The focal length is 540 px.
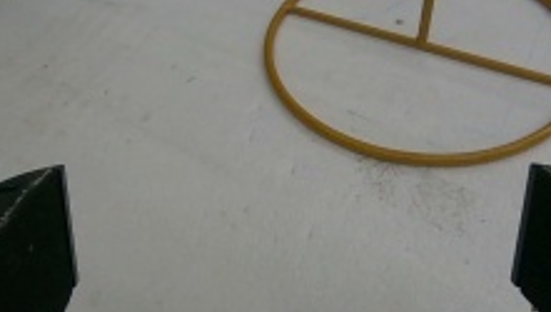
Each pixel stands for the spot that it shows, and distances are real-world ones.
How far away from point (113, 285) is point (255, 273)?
0.182 feet

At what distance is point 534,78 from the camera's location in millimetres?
262

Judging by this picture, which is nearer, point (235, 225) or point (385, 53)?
point (235, 225)

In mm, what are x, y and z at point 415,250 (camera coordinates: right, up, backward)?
(52, -36, -209)

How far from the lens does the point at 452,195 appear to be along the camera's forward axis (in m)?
0.22

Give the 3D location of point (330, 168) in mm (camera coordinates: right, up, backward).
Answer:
(23, -5, -237)

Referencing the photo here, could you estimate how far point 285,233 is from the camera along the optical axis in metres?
0.22

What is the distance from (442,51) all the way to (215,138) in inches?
4.79

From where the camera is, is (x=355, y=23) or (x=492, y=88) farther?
(x=355, y=23)

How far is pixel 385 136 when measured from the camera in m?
0.25

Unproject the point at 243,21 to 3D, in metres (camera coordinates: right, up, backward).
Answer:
(-0.019, 0.076, -0.308)

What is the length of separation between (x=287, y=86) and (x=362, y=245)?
95 millimetres

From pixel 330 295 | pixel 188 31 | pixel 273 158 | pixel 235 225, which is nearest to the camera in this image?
pixel 330 295

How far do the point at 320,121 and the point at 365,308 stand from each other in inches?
3.66

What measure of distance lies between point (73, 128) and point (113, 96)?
0.03 metres

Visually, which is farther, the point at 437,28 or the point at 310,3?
the point at 310,3

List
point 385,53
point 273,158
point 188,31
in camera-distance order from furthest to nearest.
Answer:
point 188,31, point 385,53, point 273,158

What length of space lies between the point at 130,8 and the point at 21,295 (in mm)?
275

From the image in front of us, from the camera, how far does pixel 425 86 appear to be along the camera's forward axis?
265 mm

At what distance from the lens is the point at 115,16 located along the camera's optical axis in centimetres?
31.9

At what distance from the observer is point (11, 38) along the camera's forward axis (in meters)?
0.31

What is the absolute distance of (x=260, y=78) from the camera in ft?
0.91

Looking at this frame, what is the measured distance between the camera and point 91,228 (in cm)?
22.4
